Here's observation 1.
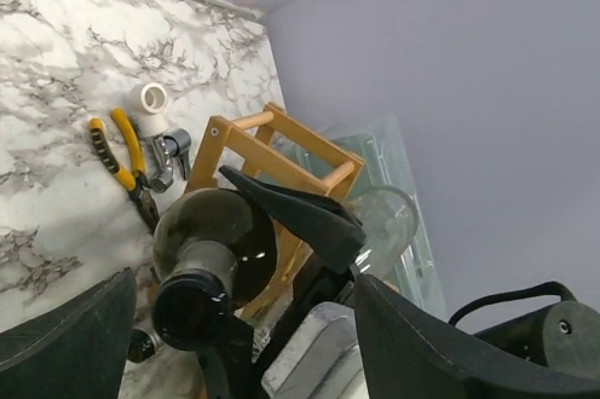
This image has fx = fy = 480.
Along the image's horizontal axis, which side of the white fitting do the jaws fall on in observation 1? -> Right.
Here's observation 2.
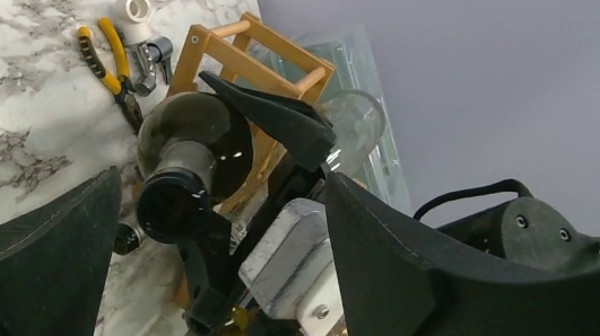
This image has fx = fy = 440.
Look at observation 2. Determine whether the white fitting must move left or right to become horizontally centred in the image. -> Right.
